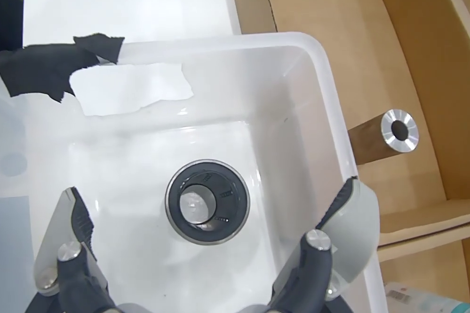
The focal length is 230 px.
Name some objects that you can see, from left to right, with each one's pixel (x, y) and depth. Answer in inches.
1. black cylindrical ring: [230, 192]; 5.6 in
2. metal cylinder: [391, 133]; 6.9 in

